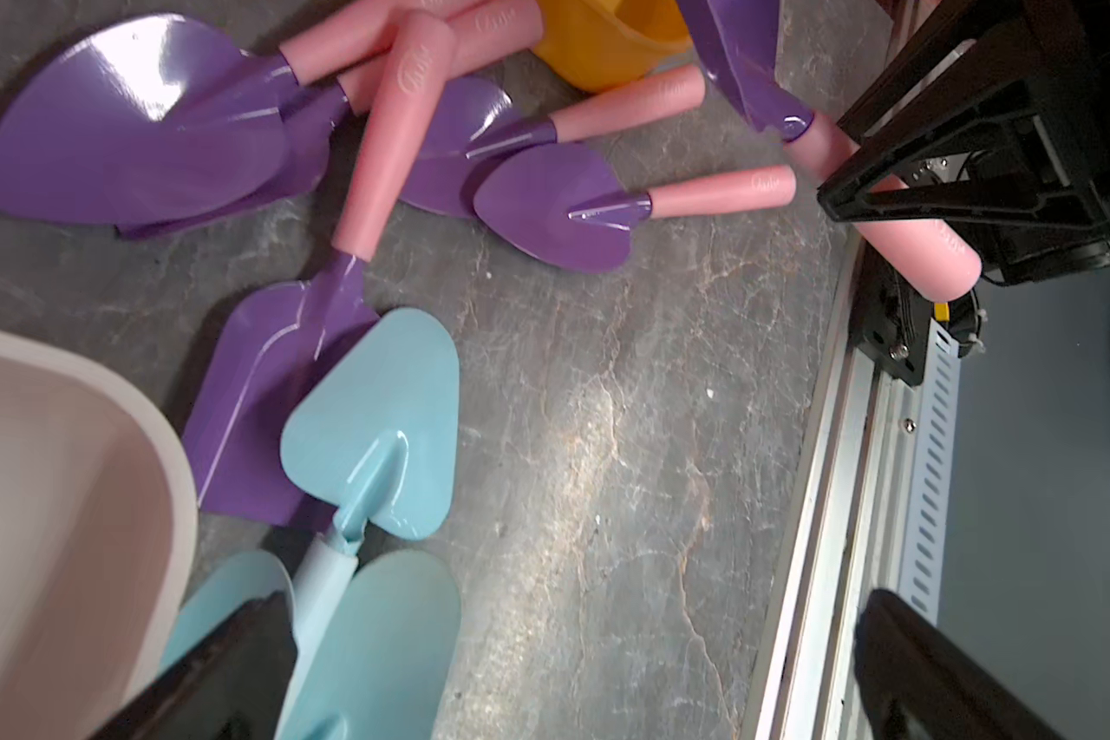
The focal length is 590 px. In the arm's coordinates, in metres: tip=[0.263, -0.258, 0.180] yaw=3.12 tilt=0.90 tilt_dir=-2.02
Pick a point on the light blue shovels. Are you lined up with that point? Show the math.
Light blue shovels: pixel (375, 676)
Where the gripper would land, going straight down: (385, 556)
Gap right in the image ~ 0.002 m
Gap up in the image ~ -0.040 m
Image right, in the arm's axes = (cos(yaw), sin(yaw)) = (cos(3.12), sin(3.12)) = (-1.000, 0.022)
Image up, in the arm's axes = (-sin(yaw), cos(yaw)) = (-0.022, -1.000)
Move = gap right * image right + gap up * image up = 0.002 * (-1.000, 0.022) + (-0.040) * (-0.022, -1.000) = (-0.001, 0.040) m
Goal = tip + move = (0.263, -0.258) + (-0.001, 0.040) = (0.262, -0.218) m
Length of the move = sqrt((-0.001)**2 + 0.040**2) = 0.040 m
Lined up (within 0.02 m)? 0.040 >= 0.02, so no
